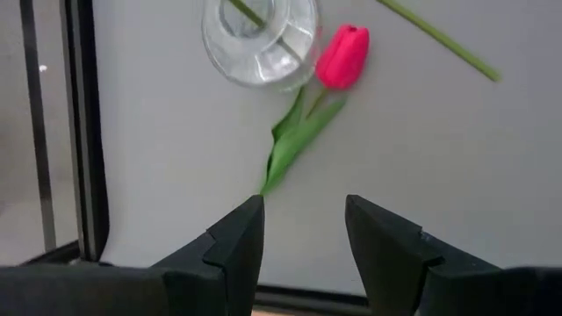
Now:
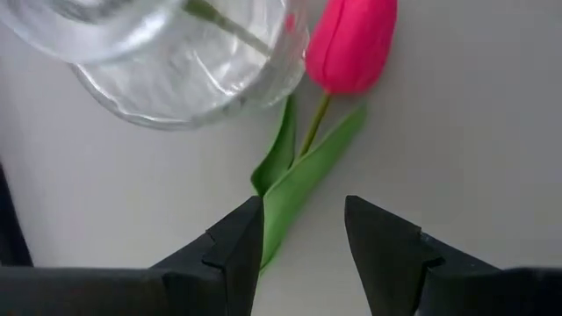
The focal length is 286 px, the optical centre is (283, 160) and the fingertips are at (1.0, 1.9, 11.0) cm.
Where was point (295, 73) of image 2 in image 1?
[309, 73]
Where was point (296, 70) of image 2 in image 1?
[309, 71]
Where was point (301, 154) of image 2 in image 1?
[304, 120]
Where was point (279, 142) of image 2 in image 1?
[291, 113]
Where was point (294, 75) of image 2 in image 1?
[308, 74]
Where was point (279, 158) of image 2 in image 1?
[290, 121]
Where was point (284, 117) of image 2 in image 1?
[297, 97]
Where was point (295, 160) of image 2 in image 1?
[300, 121]
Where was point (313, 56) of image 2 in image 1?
[320, 66]
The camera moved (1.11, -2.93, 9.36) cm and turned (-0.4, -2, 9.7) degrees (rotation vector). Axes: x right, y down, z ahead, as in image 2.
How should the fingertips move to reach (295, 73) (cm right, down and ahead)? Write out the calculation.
Match in image 1: (309, 73)
Lens distortion: small, but the parallax is too slight for a reliable depth
Estimated depth ~ 12.6 cm
Right of the camera = (x - centre x) * depth / focal length = (295 - 283) * 12.6 / 286 = 0.5 cm
Down from the camera = (y - centre y) * depth / focal length = (73 - 160) * 12.6 / 286 = -3.8 cm
From the fingertips = (right, down, depth) - fingertips = (0.5, -3.8, 12.6) - (1.0, 1.9, 11.0) = (-0.5, -5.7, 1.6) cm
Is that point where the fingertips would close? no
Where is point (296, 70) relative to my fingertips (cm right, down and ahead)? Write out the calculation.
Match in image 1: (309, 71)
Lens distortion: small
Corrected for the turn = (309, 71) rotated by (0.4, 2, -9.7) degrees = (303, 65)
Parallax in x = 303 - 296 = 7 px, too small to triangulate
Estimated depth ~ 12.6 cm
Right of the camera = (x - centre x) * depth / focal length = (296 - 283) * 12.6 / 286 = 0.6 cm
Down from the camera = (y - centre y) * depth / focal length = (70 - 160) * 12.6 / 286 = -4.0 cm
From the fingertips = (right, down, depth) - fingertips = (0.6, -4.0, 12.6) - (1.0, 1.9, 11.0) = (-0.4, -5.9, 1.6) cm
Is that point where the fingertips would close? no
